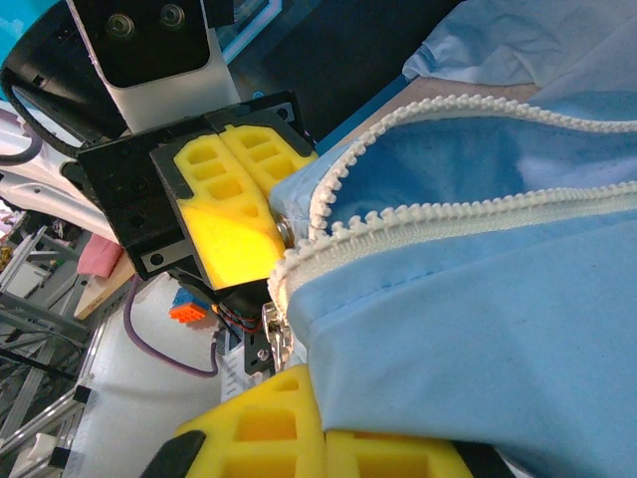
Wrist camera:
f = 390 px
<question>From this vantage point, how far off is the surface at (565, 280)? A rough figure will do.</question>
<answer>~73 millimetres</answer>
<question>How much is the distance from the surface at (339, 39) to the surface at (393, 339)? A rough figure will do.</question>
<answer>~655 millimetres</answer>
<question>The surface at (373, 40) is how far from the surface at (565, 280)? A rough figure will do.</question>
<answer>~653 millimetres</answer>
<question>Say the depth of the surface at (339, 39). A rough figure will do.</question>
<answer>~624 millimetres</answer>
<question>How far back is the surface at (373, 40) relative to the surface at (43, 58), as seen by the camera? A rough figure will do.</question>
<answer>~441 millimetres</answer>
<question>Tell me the distance from the viewpoint to the surface at (136, 173). A rough figure will do.</question>
<answer>~155 millimetres</answer>
